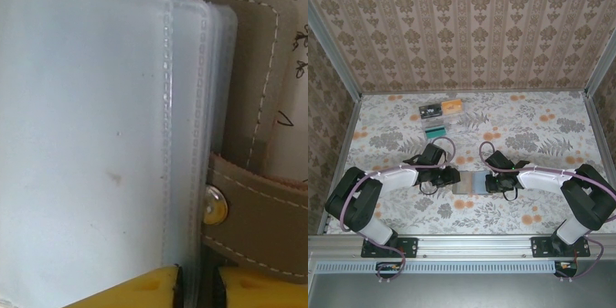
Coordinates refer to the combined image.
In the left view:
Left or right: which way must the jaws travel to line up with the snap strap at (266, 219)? Right.
